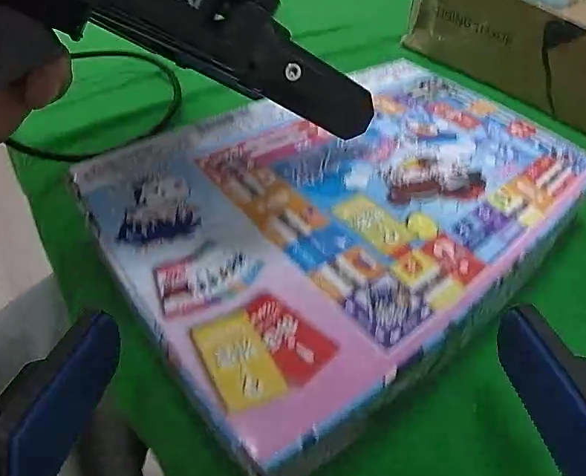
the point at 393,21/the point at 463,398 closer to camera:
the point at 463,398
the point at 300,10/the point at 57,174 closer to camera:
the point at 57,174
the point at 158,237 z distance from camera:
13 centimeters
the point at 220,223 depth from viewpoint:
13 centimeters
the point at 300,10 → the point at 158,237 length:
33 centimeters
